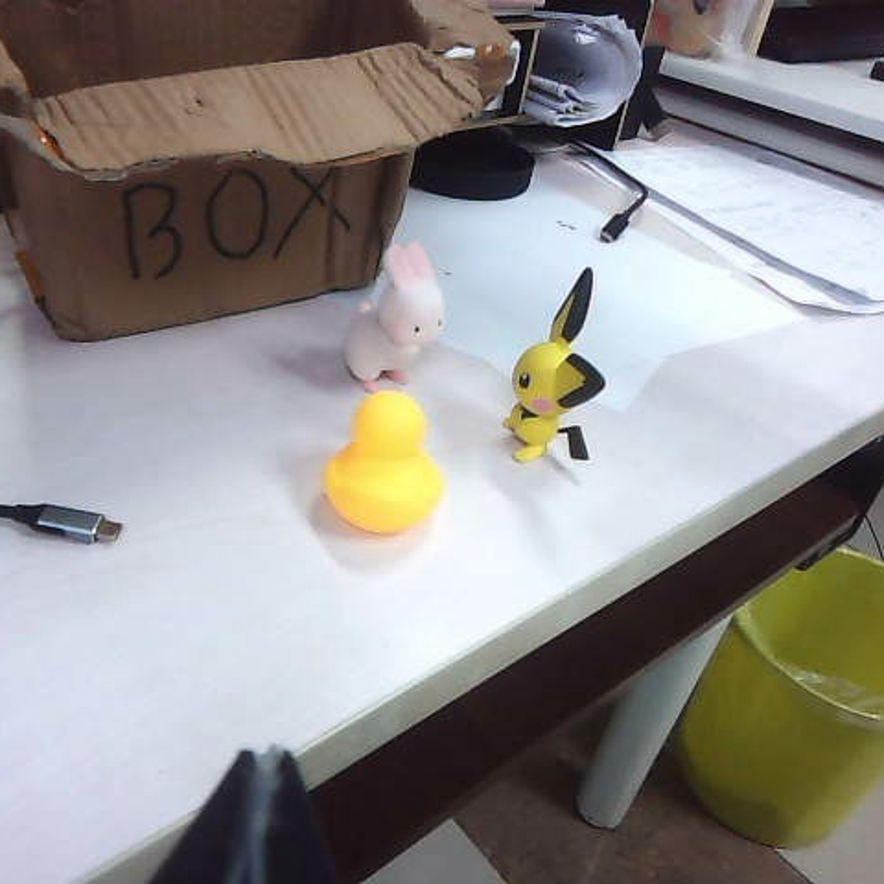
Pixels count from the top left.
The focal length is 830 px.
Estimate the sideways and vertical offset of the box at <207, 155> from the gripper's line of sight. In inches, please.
left: 1.7 inches, up: 1.0 inches
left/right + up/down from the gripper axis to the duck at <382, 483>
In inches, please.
right: 0.7 inches, down: 3.0 inches
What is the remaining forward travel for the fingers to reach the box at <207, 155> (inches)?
9.3 inches
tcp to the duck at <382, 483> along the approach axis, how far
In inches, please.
7.4 inches
